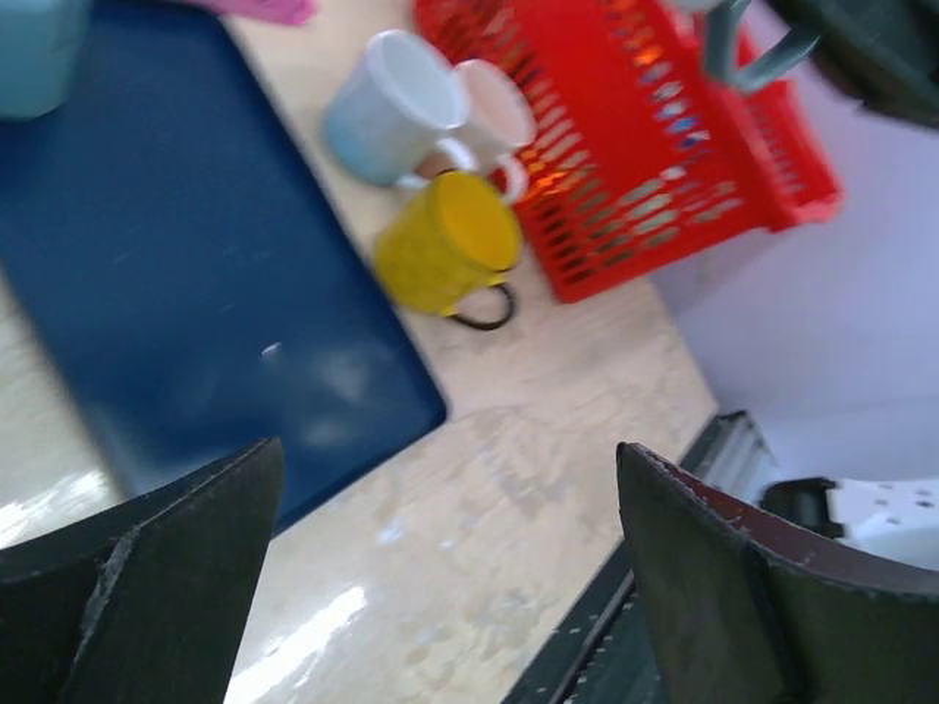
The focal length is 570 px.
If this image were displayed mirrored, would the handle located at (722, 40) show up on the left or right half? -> Left.
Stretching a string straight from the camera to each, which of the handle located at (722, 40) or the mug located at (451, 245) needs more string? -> The mug.
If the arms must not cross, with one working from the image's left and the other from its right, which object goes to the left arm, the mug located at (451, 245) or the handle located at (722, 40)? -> The mug.
